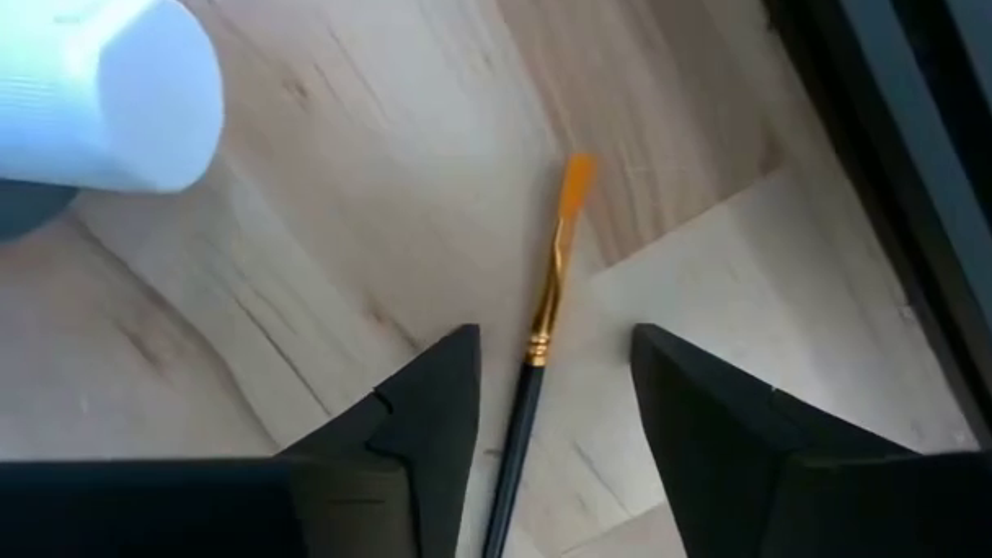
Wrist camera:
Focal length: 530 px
Suppose the thin orange-tipped brush at pixel <578, 180> is pushed on its right side, camera view. Does it slide toward the white cap at pixel <110, 74>?
Yes.
Would it be a mistake to describe the thin orange-tipped brush at pixel <578, 180> as being to the right of the white cap at pixel <110, 74> in this photo?
No.
